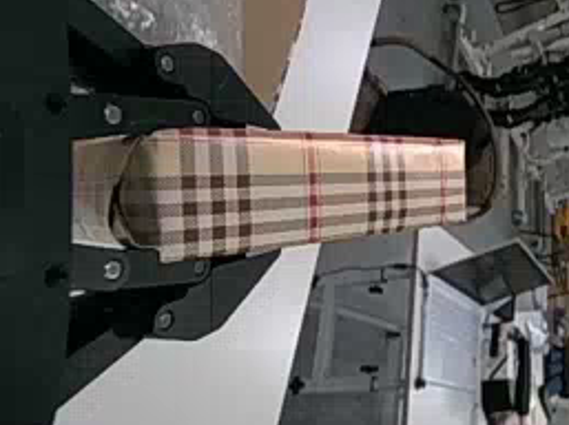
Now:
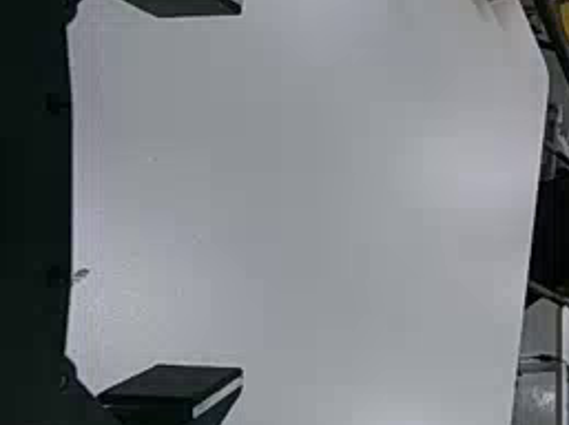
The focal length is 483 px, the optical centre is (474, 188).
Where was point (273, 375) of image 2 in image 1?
out of view
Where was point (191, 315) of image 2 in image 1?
out of view
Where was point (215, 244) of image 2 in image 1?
out of view
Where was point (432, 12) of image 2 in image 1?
out of view
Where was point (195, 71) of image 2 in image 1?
out of view
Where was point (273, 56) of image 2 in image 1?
out of view
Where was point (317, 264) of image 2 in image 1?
out of view
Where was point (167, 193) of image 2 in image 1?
out of view
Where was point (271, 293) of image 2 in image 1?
out of view
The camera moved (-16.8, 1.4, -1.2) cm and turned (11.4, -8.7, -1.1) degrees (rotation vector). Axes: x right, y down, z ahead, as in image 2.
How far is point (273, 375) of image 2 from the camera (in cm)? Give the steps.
Same point in image 1: out of view, so can't triangulate
Estimated depth ≈ 28.1 cm
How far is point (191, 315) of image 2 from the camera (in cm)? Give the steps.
Same point in image 1: out of view, so can't triangulate
Estimated depth ≈ 24.4 cm
